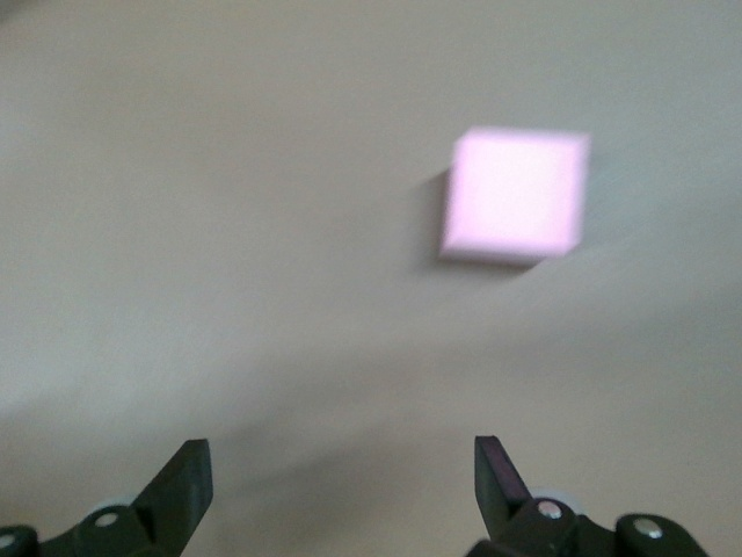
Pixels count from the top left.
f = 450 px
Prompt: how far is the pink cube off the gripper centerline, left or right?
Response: right 3 inches

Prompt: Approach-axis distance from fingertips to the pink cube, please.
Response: 3 inches

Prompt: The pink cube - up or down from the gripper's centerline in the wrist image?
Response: up

